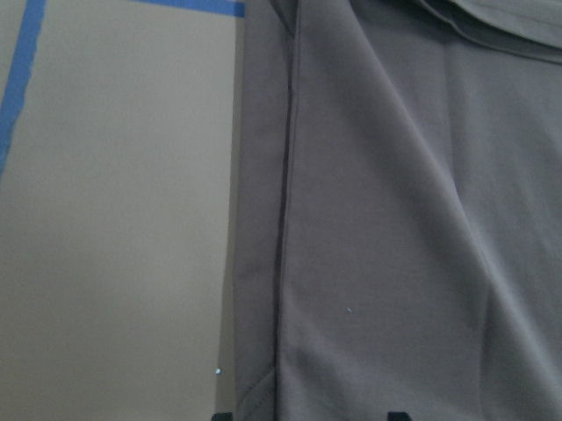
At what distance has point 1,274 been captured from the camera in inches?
6.90

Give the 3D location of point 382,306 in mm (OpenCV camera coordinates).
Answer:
(50, 46, 201)

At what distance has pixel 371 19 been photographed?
240 millimetres

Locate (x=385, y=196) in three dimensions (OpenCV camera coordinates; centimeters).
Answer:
(5.5, -0.9, 21.4)

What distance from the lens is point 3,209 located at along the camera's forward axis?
0.182 metres

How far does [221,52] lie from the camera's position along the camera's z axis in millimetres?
221

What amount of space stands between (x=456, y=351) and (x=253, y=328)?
0.102 m

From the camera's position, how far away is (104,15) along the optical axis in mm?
214

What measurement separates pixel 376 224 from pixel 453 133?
74 mm

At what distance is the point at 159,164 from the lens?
20.0cm

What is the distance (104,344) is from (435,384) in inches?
6.07

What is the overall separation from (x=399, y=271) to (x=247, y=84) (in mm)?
126

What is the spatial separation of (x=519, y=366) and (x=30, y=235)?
24.3cm

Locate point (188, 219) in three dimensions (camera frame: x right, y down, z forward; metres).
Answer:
(-0.045, 0.003, 0.196)

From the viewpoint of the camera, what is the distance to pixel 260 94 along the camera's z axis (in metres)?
0.216

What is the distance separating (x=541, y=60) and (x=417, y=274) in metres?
0.166

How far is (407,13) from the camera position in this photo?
0.808 feet

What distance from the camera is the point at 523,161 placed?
0.235 m

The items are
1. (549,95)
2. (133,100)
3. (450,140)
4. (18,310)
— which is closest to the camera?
(18,310)

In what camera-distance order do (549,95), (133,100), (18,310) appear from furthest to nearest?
(549,95) > (133,100) > (18,310)

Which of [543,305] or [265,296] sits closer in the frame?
[265,296]

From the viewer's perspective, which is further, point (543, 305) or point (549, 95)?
point (549, 95)

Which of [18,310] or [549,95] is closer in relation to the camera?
[18,310]
